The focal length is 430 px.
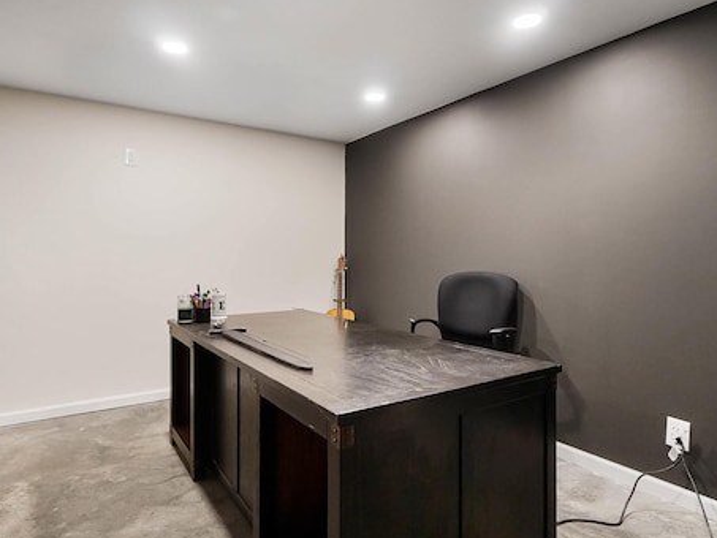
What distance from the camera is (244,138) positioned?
4.04m

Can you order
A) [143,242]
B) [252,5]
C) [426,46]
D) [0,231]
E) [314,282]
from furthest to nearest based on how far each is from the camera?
[314,282] → [143,242] → [0,231] → [426,46] → [252,5]

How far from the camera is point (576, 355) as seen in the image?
2.63 meters

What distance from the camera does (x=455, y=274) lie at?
122 inches

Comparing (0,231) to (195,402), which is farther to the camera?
(0,231)

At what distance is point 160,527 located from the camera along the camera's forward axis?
191 centimetres

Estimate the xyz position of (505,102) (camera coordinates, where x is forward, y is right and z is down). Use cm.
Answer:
(301, 103, -118)

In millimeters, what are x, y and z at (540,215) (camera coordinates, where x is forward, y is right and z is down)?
(2820, 1171, -350)

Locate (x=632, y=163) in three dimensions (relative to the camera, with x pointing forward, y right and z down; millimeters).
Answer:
(2362, 1474, -575)

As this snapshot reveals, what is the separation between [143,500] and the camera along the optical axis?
2113mm

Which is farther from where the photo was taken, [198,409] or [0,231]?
[0,231]

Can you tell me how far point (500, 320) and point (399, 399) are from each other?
5.45ft

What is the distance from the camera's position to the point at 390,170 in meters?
4.07

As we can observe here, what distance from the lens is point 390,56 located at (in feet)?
8.56

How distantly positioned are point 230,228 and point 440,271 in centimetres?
197

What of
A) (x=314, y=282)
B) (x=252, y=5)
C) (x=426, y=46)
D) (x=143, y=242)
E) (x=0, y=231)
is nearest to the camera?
(x=252, y=5)

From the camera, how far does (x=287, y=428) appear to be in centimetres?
169

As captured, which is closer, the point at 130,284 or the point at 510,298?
the point at 510,298

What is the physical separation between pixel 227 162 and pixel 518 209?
258 cm

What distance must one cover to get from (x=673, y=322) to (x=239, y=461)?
2.20 meters

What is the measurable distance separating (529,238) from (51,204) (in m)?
3.49

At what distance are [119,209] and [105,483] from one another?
6.88 ft

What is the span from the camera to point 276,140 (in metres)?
4.23
